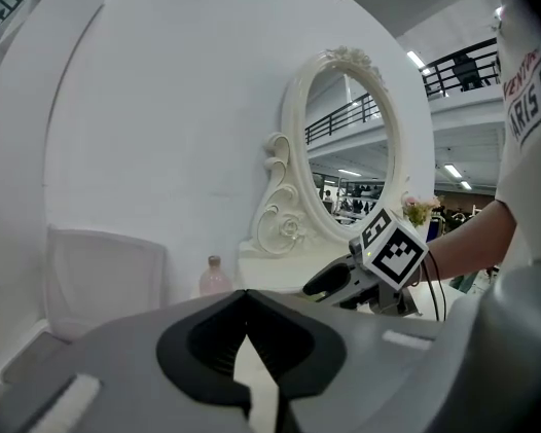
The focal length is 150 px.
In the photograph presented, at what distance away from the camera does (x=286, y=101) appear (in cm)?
37.1

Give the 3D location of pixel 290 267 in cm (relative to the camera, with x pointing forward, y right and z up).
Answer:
(38.5, 5.2, -13.0)

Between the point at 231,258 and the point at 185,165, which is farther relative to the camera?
the point at 231,258

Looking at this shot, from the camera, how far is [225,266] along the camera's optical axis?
0.414m

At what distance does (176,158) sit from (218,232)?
224 millimetres

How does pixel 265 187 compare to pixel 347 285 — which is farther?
pixel 265 187

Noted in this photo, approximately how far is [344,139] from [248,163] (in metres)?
4.418

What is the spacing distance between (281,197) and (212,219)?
0.188 metres

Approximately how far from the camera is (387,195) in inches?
22.09

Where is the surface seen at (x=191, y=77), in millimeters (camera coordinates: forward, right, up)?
(301, -199, 383)

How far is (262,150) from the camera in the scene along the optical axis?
0.400 metres

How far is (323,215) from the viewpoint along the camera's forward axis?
1.424 feet

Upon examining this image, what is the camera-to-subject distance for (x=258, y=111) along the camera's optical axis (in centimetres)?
37.7

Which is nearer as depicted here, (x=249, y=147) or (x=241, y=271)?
(x=241, y=271)

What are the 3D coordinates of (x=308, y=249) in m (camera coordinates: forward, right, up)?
(0.455, 0.112, -0.097)

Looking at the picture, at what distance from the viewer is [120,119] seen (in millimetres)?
257

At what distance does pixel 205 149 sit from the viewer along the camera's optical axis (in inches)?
13.88

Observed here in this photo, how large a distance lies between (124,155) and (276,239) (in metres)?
0.464

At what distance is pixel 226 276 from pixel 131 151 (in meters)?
0.435

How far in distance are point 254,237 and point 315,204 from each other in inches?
7.28

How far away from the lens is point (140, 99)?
265 millimetres
